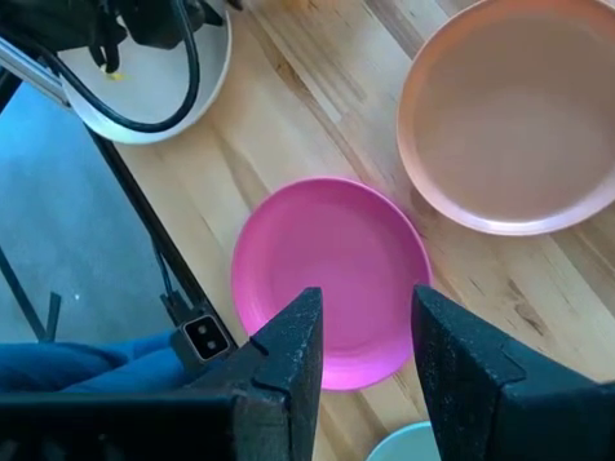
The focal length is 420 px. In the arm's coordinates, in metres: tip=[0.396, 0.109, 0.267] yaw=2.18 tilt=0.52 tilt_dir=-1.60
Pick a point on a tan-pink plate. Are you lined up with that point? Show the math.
Tan-pink plate: at (531, 109)
Where the gripper would land: (475, 238)
Gap right in the image ≈ 0.041 m
Gap up in the image ≈ 0.104 m
Image right, in the arm's axes = (cos(yaw), sin(yaw)) = (cos(2.18), sin(2.18)) = (-0.572, 0.820)
Image up, in the arm's axes = (-sin(yaw), cos(yaw)) = (-0.820, -0.572)
Move = gap right · image right + gap up · image up = 0.041 · (-0.572, 0.820) + 0.104 · (-0.820, -0.572) = (-0.109, -0.026) m
Target = tip + move = (0.396, 0.109) + (-0.109, -0.026) = (0.287, 0.083) m
Distance to move = √((-0.109)² + (-0.026)²) = 0.112 m
Lined up (within 0.02 m)? 0.112 ≥ 0.02, so no
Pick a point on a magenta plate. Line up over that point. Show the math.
Magenta plate: at (330, 239)
Where the gripper would land: (475, 238)
Gap right in the image ≈ -0.131 m
Gap up in the image ≈ -0.005 m
Image right, in the arm's axes = (cos(yaw), sin(yaw)) = (cos(2.18), sin(2.18)) = (-0.572, 0.820)
Image up, in the arm's axes = (-sin(yaw), cos(yaw)) = (-0.820, -0.572)
Move = gap right · image right + gap up · image up = -0.131 · (-0.572, 0.820) + (-0.005) · (-0.820, -0.572) = (0.079, -0.105) m
Target = tip + move = (0.396, 0.109) + (0.079, -0.105) = (0.475, 0.004) m
Distance to move = √(0.079² + (-0.105)²) = 0.131 m
Lined up already (within 0.02 m)? 0.131 ≥ 0.02, so no
